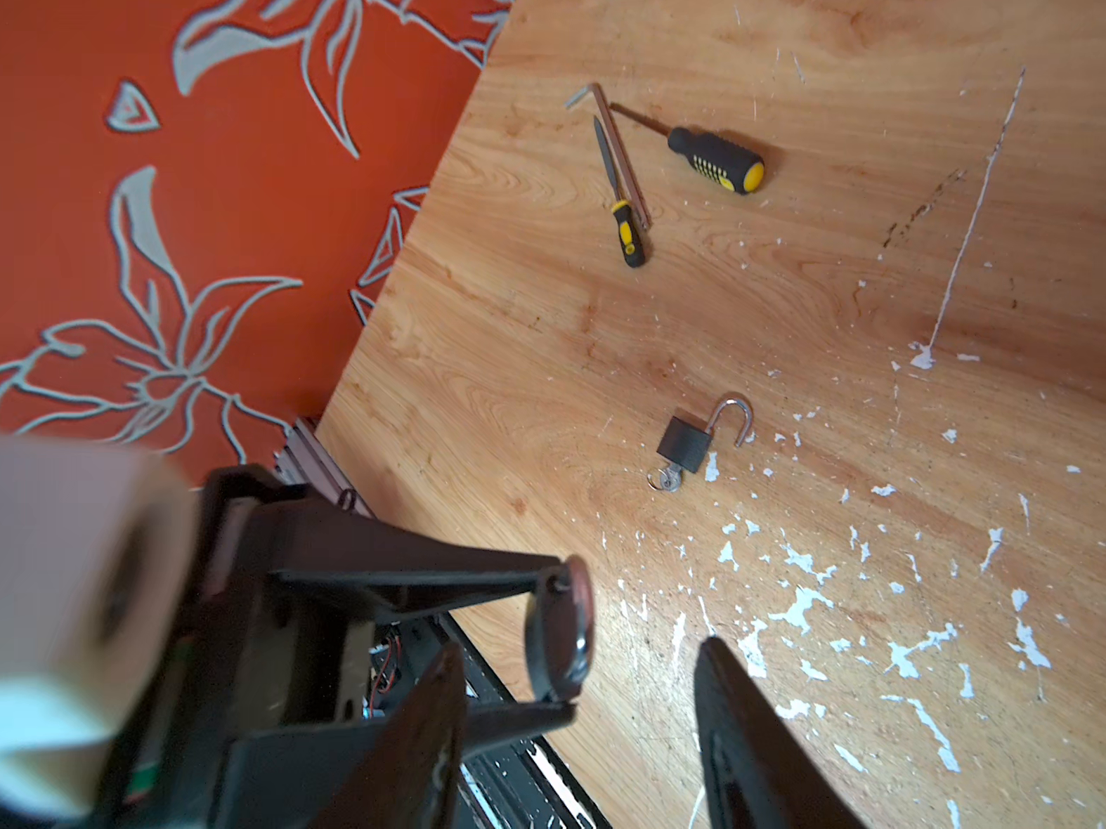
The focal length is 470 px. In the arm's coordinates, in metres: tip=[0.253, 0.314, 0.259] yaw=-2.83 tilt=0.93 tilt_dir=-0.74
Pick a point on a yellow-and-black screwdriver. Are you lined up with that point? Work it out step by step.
Yellow-and-black screwdriver: at (727, 163)
Where the gripper would land, going straight down: (799, 586)
Error right in the picture ≈ -0.006 m
Error up in the picture ≈ 0.276 m
Picture right, in the arm's axes = (cos(yaw), sin(yaw)) = (cos(-2.83), sin(-2.83)) = (-0.952, -0.307)
Picture up, in the arm's axes = (-sin(yaw), cos(yaw)) = (0.307, -0.952)
Move = error right × picture right + error up × picture up = -0.006 × (-0.952, -0.307) + 0.276 × (0.307, -0.952) = (0.090, -0.261) m
Goal = tip + move = (0.253, 0.314) + (0.090, -0.261) = (0.343, 0.053) m
Distance to move = √(0.090² + (-0.261)²) = 0.276 m
Lined up (within 0.02 m)? 0.276 ≥ 0.02, so no
